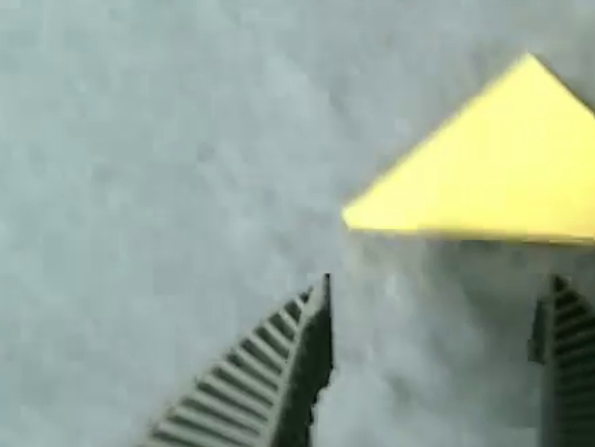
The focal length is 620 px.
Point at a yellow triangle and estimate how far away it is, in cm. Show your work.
Pixel: (540, 166)
Edges: (534, 244), (546, 67)
Span in the image = √((546 - 534)² + (244 - 67)²) = 177 px
Actual span ≈ 4.0 cm
Depth = focal length · actual span / span in the image = 620 · 4.0 / 177 = 14.0 cm
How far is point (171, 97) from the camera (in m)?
0.200
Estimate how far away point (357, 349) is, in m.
0.156
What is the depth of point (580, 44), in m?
0.153
